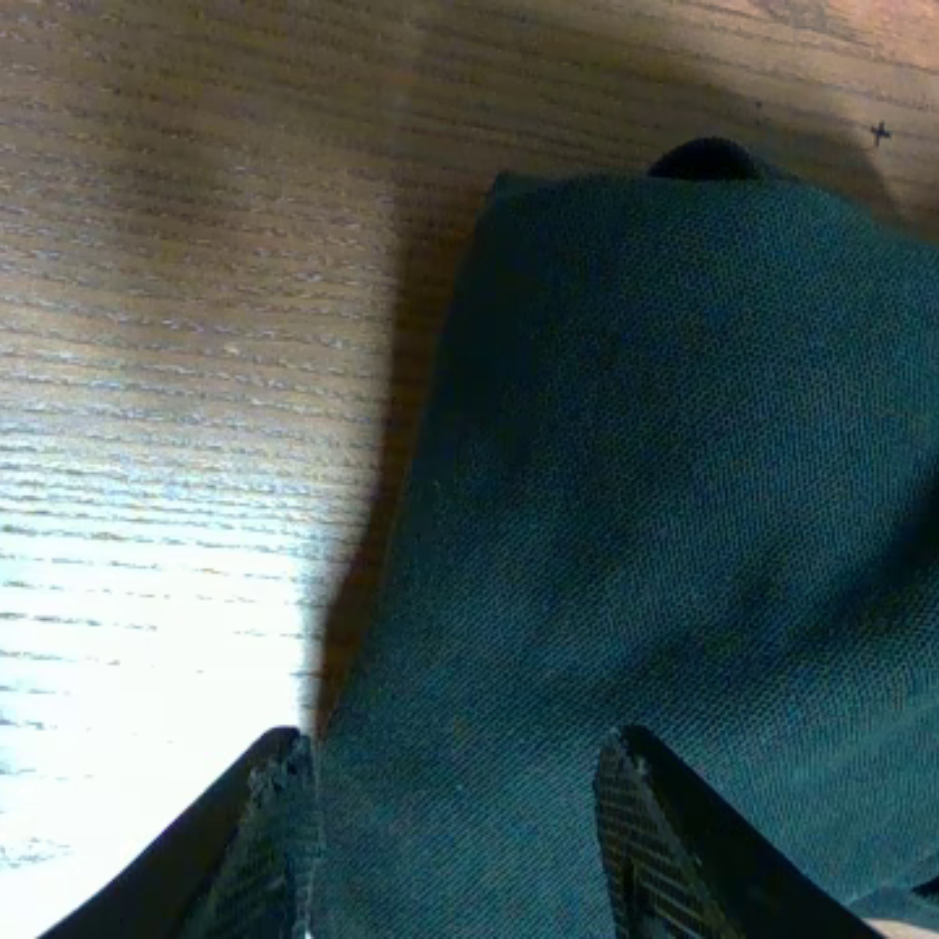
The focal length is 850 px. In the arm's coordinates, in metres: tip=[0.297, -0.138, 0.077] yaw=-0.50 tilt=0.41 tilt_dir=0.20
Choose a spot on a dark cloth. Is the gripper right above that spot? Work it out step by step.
Dark cloth: at (833, 499)
Going straight down, the gripper lands at: (324, 551)
Gap right in the image: about 0.070 m
Gap up in the image: about 0.021 m
Image right, in the arm's axes = (cos(yaw), sin(yaw)) = (cos(-0.50), sin(-0.50)) = (0.878, -0.479)
Image up, in the arm's axes = (-sin(yaw), cos(yaw)) = (0.479, 0.878)
Move = gap right * image right + gap up * image up = 0.070 * (0.878, -0.479) + 0.021 * (0.479, 0.878) = (0.072, -0.015) m
Target = tip + move = (0.297, -0.138) + (0.072, -0.015) = (0.369, -0.153) m
Distance to move = sqrt(0.072^2 + (-0.015)^2) = 0.074 m
Lined up (within 0.02 m)? 0.074 >= 0.02, so no
